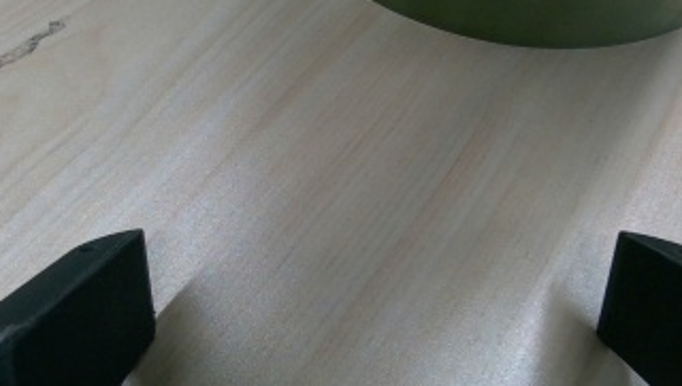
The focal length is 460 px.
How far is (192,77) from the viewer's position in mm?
130

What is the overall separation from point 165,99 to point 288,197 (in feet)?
0.152

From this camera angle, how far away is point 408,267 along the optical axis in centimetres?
10.4

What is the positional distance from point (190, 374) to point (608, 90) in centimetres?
13.0

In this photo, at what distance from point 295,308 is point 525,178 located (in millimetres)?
65

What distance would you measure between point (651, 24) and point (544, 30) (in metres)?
0.031

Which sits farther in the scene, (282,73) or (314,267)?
(282,73)

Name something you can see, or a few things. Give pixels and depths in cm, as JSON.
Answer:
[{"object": "round green bin", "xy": [531, 3], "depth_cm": 12.7}]

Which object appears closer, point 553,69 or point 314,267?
point 314,267

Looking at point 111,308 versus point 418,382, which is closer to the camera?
point 111,308

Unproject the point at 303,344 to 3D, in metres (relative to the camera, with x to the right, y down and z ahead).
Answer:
(-0.008, 0.032, 0.095)

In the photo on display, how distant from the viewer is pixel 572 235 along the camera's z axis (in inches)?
4.27

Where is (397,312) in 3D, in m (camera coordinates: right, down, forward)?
(0.012, 0.026, 0.099)

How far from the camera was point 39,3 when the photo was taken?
14.4 cm

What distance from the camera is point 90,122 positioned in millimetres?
122

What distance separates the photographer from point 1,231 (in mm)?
106

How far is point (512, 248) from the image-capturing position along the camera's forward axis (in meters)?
0.107

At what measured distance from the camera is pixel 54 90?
0.127 metres
